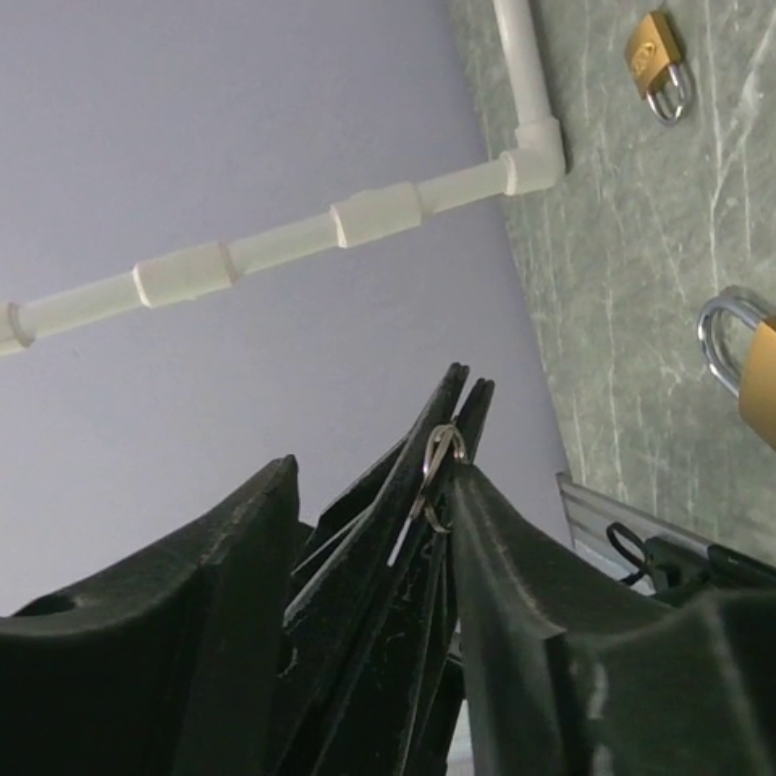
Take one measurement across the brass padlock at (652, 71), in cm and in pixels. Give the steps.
Actual span ≈ 2.9 cm
Opposite edges: (634, 78), (683, 60)
Apparent span = √((683 − 634)² + (78 − 60)²) = 52 px
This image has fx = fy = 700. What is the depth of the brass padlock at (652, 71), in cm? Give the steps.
Depth = focal length × actual span ÷ apparent span = 700 × 2.9 ÷ 52 = 39.0 cm
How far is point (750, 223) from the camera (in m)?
0.36
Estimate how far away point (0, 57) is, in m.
0.66
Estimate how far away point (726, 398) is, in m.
0.42
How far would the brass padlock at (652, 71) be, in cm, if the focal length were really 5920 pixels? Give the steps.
Depth = focal length × actual span ÷ apparent span = 5920 × 2.9 ÷ 52 = 330.2 cm
